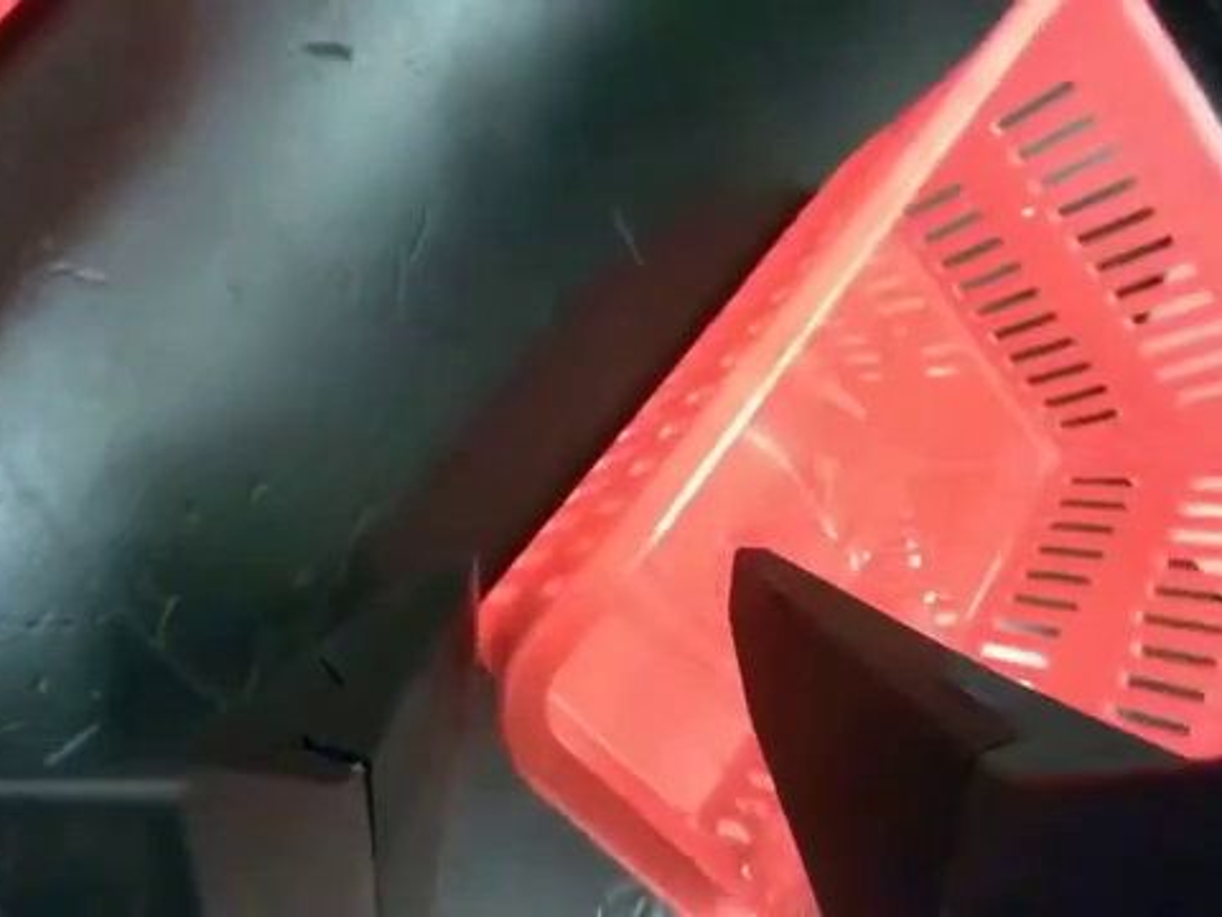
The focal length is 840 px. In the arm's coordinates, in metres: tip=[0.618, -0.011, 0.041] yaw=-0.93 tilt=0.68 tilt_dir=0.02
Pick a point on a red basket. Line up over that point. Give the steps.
Red basket: at (1006, 406)
Going straight down, the gripper lands at: (539, 601)
Gap right in the picture ≈ 0.112 m
Gap up in the picture ≈ 0.043 m
Picture right, in the arm's axes = (cos(yaw), sin(yaw)) = (cos(-0.93), sin(-0.93)) = (0.598, -0.802)
Picture up, in the arm's axes = (-sin(yaw), cos(yaw)) = (0.802, 0.598)
Move = gap right × picture right + gap up × picture up = 0.112 × (0.598, -0.802) + 0.043 × (0.802, 0.598) = (0.101, -0.064) m
Target = tip + move = (0.618, -0.011) + (0.101, -0.064) = (0.719, -0.075) m
Length of the move = √(0.101² + (-0.064)²) = 0.120 m
Lined up before moving (within 0.02 m)? 0.120 ≥ 0.02, so no
